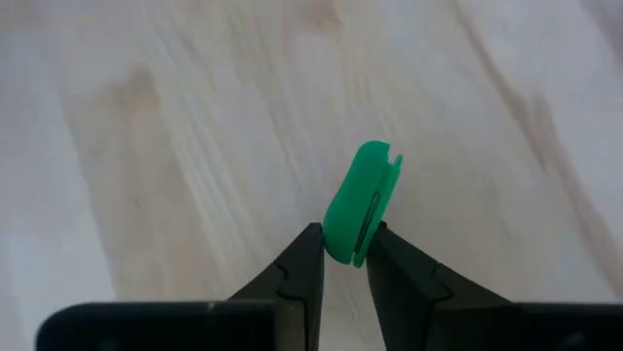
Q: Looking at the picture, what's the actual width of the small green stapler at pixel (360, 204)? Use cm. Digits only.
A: 1.5
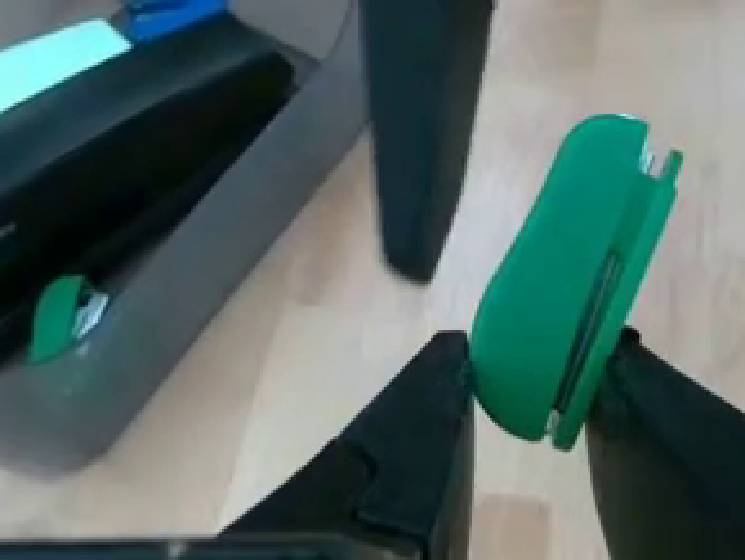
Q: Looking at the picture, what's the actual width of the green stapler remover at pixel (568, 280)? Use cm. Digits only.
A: 1.5
